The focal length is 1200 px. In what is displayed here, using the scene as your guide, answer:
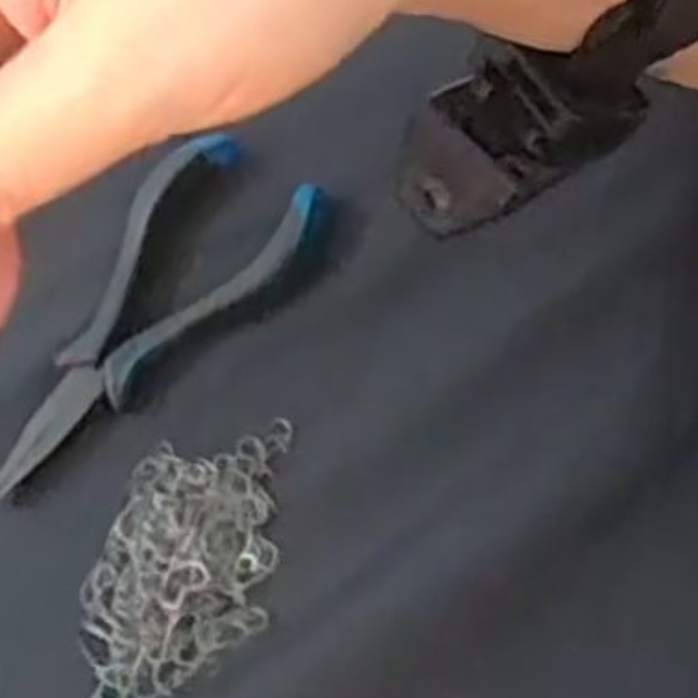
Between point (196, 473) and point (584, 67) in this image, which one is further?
point (196, 473)

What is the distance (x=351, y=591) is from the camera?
0.344 m

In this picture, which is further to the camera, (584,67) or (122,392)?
(122,392)

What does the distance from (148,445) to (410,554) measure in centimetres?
8.1

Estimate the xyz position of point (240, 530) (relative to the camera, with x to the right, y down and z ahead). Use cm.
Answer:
(-2.9, 4.9, 34.9)

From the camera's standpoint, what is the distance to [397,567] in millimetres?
347

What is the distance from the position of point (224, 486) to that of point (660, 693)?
0.428 ft

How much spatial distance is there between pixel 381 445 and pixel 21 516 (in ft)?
0.328

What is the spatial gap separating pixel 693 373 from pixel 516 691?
0.337 feet

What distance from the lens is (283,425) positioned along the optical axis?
361 millimetres

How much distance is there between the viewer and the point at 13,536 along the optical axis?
351mm

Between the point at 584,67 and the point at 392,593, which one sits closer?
the point at 584,67

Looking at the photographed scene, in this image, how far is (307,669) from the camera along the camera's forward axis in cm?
33.6

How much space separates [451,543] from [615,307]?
3.41 inches

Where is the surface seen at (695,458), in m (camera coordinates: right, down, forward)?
(0.100, 0.032, 0.346)

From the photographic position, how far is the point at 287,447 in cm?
35.8

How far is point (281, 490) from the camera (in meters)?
0.354

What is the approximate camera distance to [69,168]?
194mm

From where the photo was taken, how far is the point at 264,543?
1.138ft

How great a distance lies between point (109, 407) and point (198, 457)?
0.029 metres

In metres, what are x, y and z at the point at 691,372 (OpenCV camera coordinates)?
(0.103, 0.007, 0.356)
